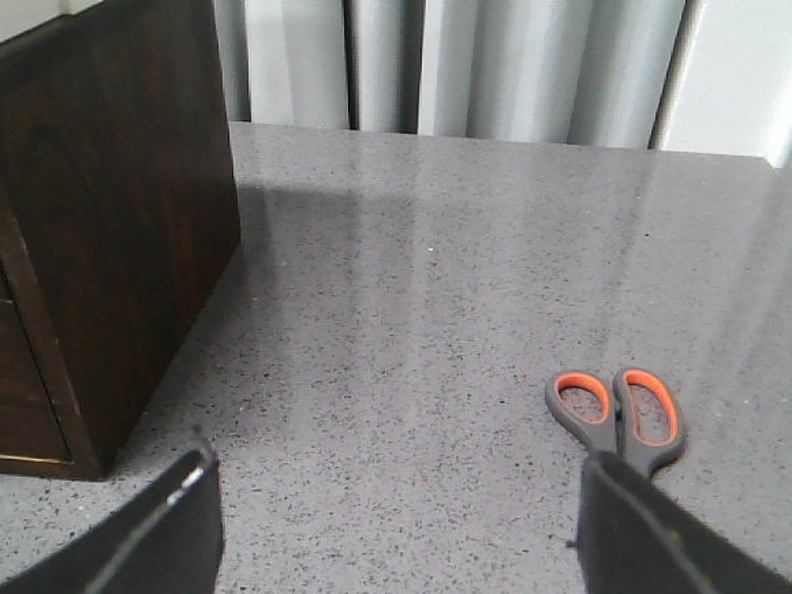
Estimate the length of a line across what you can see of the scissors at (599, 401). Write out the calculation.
True size: about 8.0 cm
Edge pixels: (553, 379), (683, 442)
Size in the image = sqrt((683 - 553)^2 + (442 - 379)^2) = 144 px
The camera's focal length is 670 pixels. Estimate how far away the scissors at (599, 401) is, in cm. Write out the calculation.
Depth = focal length * true size / size in the image = 670 * 8.0 / 144 = 37.2 cm
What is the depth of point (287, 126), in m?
0.745
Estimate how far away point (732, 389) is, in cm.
42.3
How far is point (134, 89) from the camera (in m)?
0.338
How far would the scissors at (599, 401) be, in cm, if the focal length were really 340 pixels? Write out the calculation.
Depth = focal length * true size / size in the image = 340 * 8.0 / 144 = 18.9 cm
